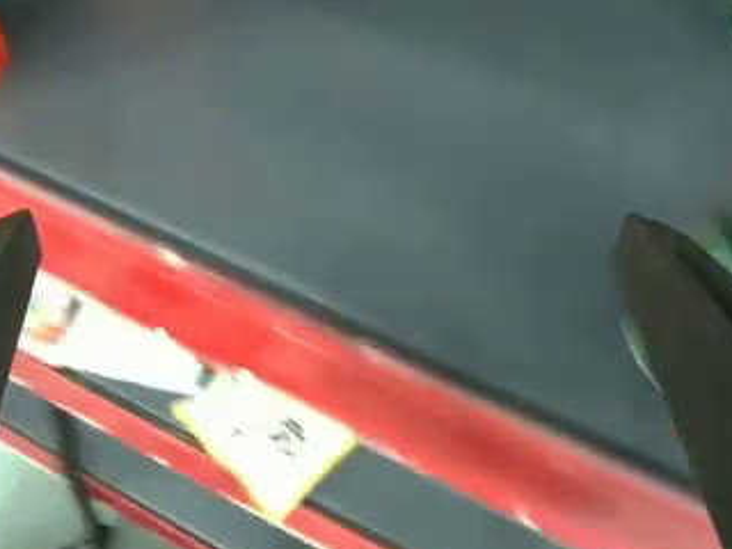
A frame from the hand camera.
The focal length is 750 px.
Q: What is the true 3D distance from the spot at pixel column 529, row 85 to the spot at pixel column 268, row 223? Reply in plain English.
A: Taking depth into account, the spot at pixel column 529, row 85 and the spot at pixel column 268, row 223 are 0.126 m apart.
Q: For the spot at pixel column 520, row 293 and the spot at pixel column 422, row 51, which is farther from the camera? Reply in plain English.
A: Looking at the spot at pixel column 520, row 293 and the spot at pixel column 422, row 51, the one further back is the spot at pixel column 422, row 51.
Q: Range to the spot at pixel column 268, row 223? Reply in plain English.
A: From the lens, the spot at pixel column 268, row 223 is about 0.282 m away.
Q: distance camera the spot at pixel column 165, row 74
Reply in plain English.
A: The estimated depth of the spot at pixel column 165, row 74 from the camera is 0.316 m.
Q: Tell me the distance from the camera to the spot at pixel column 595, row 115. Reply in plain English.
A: Measured from the camera, the spot at pixel column 595, row 115 is 0.318 m away.
